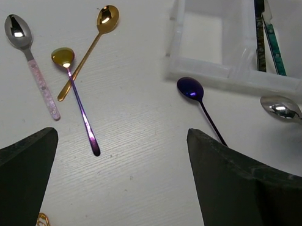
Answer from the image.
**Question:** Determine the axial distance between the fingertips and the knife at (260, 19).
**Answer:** 12.3 inches

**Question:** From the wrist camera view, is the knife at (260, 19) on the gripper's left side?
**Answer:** no

